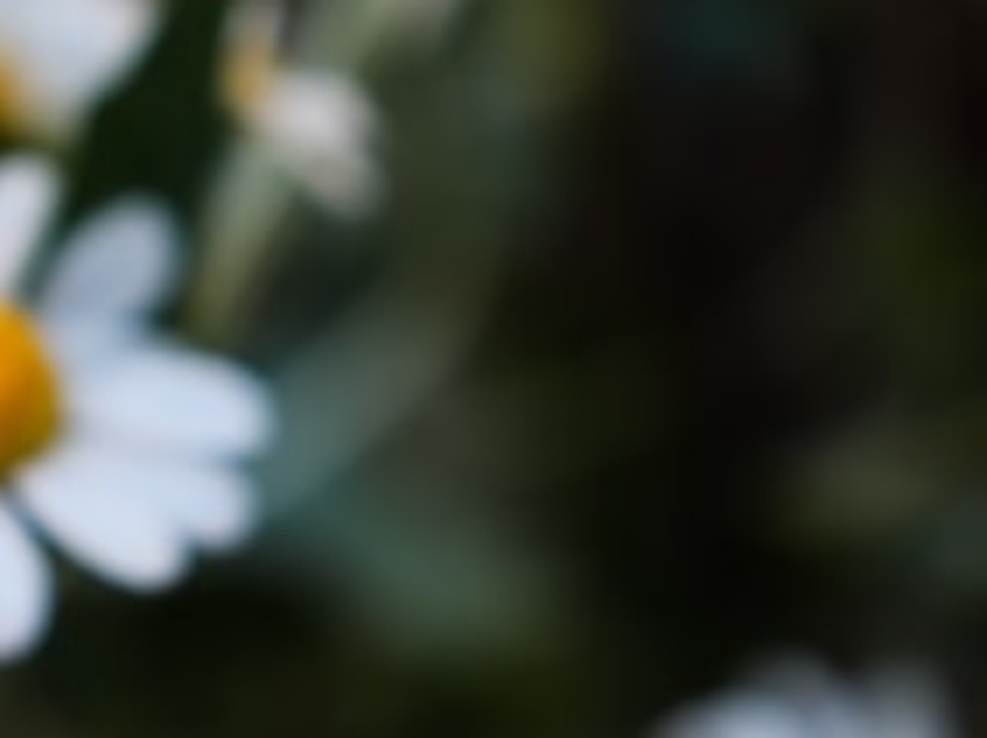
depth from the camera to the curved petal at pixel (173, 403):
29 centimeters
